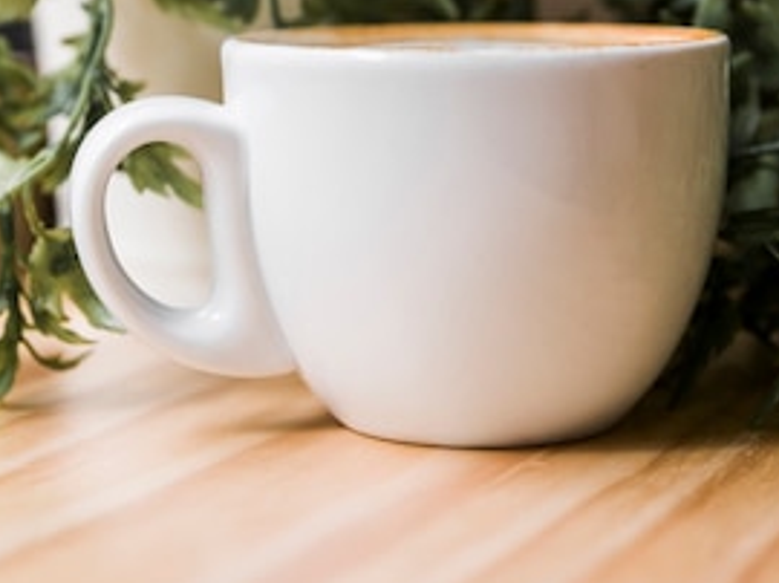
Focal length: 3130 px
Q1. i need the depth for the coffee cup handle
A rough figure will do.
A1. 60 centimeters

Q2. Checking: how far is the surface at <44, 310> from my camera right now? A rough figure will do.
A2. 62 centimeters

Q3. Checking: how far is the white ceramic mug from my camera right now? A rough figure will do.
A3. 57 centimeters

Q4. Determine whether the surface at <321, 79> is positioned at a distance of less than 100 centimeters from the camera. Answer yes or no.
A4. Yes

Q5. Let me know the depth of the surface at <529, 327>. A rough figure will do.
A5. 58 centimeters

